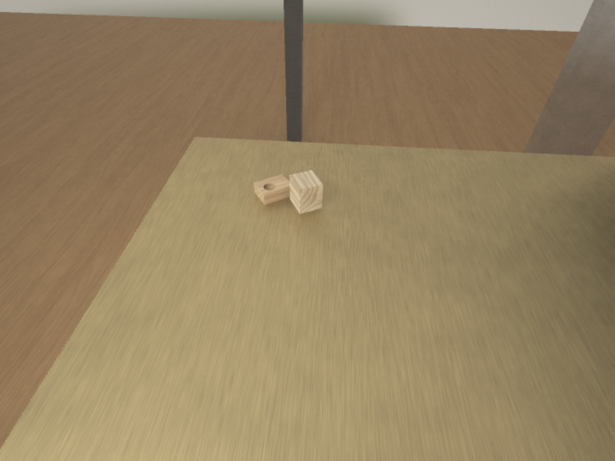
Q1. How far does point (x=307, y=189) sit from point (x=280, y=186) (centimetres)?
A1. ~7 cm

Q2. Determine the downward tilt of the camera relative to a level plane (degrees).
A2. ~42°

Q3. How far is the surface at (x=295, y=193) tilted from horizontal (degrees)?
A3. ~90°

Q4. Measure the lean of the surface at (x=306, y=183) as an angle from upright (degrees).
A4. ~88°

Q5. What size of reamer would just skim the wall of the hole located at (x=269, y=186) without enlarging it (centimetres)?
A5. ~2 cm

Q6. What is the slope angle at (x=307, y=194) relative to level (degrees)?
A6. ~90°

